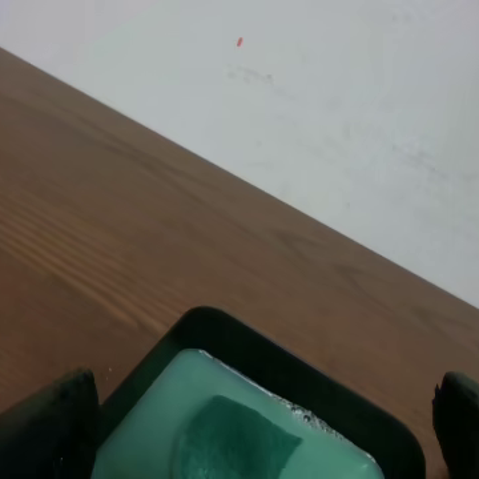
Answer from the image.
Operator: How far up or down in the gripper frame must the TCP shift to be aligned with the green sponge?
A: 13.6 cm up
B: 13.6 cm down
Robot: B
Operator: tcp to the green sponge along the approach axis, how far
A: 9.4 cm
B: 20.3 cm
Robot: A
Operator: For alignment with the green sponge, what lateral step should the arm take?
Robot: 1.9 cm to the left
